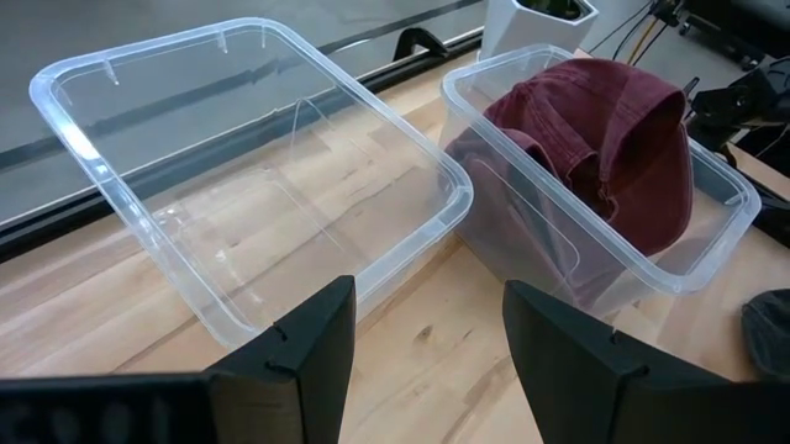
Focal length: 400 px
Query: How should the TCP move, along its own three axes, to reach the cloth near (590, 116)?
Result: Right: 16.5 cm, up: 2.6 cm and forward: 28.0 cm
